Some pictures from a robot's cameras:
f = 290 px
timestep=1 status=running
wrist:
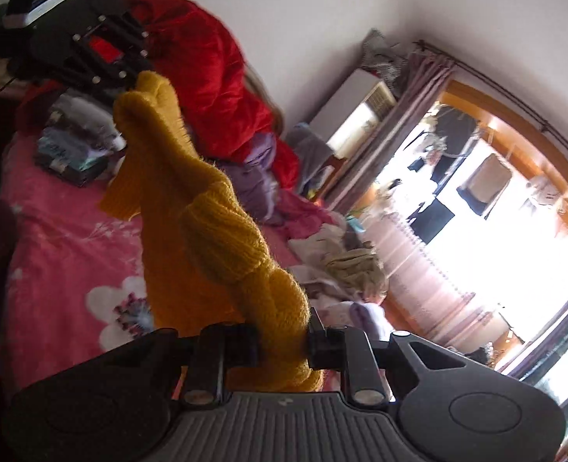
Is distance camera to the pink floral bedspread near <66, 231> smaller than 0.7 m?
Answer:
yes
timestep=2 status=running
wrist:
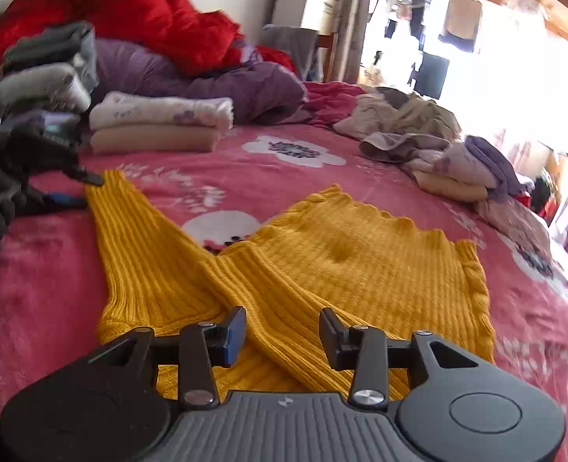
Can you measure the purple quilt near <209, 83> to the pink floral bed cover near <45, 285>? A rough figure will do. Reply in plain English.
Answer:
Around 0.7 m.
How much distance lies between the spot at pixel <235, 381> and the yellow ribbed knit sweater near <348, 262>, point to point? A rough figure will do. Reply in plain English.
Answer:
Approximately 0.2 m.
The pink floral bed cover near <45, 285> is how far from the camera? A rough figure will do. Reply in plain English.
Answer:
The pink floral bed cover near <45, 285> sits about 0.2 m away.
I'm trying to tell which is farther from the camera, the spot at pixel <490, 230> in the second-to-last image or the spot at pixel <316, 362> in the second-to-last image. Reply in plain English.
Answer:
My answer is the spot at pixel <490, 230> in the second-to-last image.
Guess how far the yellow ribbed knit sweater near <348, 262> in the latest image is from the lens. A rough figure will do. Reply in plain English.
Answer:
Close to 0.3 m.
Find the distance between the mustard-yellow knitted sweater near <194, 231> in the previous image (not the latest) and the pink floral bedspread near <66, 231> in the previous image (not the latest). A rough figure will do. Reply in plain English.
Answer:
Just about 0.5 m.
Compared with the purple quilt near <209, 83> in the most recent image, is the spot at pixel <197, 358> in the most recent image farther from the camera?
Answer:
no
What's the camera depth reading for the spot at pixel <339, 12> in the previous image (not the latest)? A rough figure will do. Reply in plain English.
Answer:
Maybe 1.6 m.
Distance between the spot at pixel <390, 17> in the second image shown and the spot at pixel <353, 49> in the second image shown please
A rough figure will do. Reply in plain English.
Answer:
I'd say 0.7 m.
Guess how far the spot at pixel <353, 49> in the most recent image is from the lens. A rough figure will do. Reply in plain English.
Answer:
1.9 m, roughly.
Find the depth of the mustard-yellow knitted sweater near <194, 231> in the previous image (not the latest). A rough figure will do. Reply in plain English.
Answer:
Roughly 0.1 m.
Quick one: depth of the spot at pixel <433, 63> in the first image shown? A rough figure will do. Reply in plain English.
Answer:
2.1 m from the camera.
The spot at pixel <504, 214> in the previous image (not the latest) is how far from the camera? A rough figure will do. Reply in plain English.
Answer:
Looks like 2.4 m.
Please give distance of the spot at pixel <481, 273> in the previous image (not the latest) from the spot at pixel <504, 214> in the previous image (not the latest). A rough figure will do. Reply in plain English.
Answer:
Around 0.7 m, point to point.
